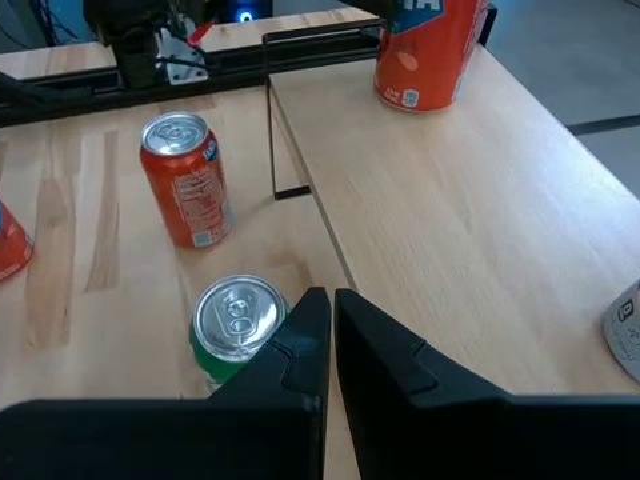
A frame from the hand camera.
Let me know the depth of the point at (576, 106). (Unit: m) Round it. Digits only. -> 2.00
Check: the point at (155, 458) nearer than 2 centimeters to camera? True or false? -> False
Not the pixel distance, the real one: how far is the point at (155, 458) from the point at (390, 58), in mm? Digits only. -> 312
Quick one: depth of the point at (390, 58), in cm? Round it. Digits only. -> 30
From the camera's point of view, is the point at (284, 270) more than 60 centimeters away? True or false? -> False
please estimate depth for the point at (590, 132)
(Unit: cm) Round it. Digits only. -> 188
